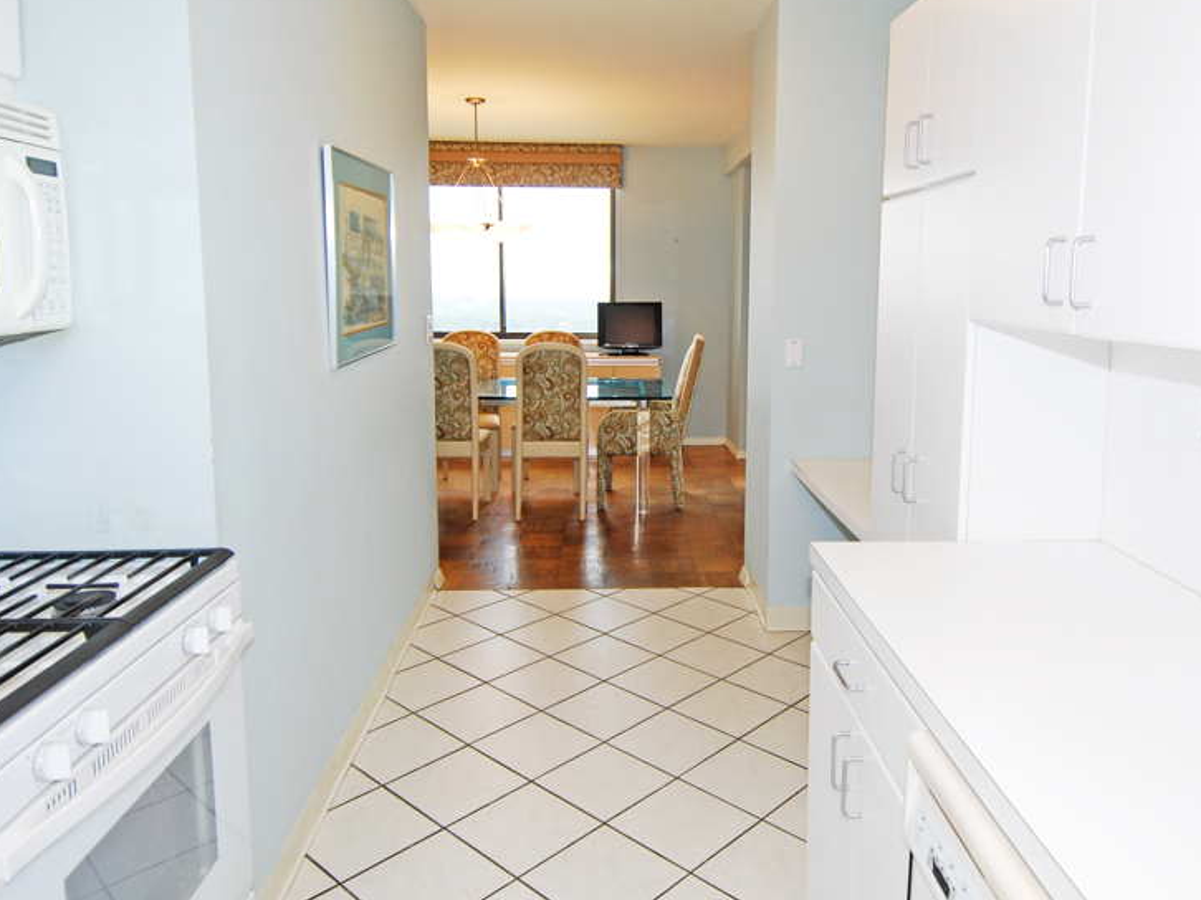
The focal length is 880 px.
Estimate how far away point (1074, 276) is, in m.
1.386
